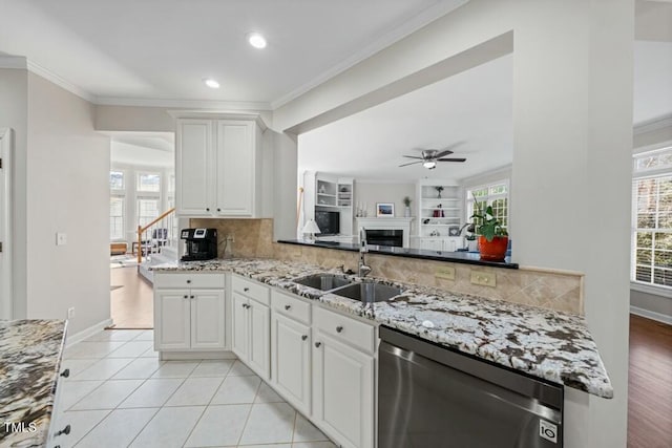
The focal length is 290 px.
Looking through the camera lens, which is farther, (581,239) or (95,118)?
(95,118)

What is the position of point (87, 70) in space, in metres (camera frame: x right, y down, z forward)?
(-2.33, -1.44, 2.68)

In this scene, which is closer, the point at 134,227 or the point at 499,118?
the point at 499,118

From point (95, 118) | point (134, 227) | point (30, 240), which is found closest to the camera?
point (30, 240)

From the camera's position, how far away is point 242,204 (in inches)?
121

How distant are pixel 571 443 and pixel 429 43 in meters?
2.13

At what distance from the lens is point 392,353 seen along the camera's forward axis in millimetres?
1306

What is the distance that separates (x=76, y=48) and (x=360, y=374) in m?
3.25

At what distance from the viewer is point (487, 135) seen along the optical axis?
4395 millimetres

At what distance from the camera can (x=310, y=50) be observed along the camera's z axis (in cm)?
229

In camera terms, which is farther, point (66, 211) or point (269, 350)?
point (66, 211)

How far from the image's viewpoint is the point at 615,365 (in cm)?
135

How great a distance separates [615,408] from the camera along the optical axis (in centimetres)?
136

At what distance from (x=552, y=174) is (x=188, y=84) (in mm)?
3179

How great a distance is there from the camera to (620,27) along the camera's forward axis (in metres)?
1.34

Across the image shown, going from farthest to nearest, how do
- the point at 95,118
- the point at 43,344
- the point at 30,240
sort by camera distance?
the point at 95,118 > the point at 30,240 > the point at 43,344

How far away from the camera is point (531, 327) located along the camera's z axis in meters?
1.20

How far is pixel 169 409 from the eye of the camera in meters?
2.06

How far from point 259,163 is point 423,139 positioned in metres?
2.74

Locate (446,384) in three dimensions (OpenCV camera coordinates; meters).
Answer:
(0.43, 0.62, 1.10)

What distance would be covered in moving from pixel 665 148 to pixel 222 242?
6102mm

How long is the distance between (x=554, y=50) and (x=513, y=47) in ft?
0.68

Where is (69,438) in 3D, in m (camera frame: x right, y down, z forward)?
(-1.64, 1.32, 1.76)
